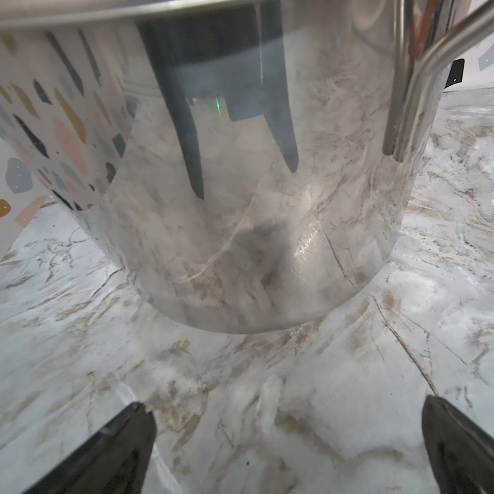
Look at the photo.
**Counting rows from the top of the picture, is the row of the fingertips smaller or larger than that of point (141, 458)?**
Smaller

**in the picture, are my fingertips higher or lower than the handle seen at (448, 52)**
Lower

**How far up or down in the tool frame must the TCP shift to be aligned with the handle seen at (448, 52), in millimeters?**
104mm up

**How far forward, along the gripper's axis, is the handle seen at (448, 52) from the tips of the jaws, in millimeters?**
Approximately 54mm

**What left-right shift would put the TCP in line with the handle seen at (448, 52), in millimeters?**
56mm right

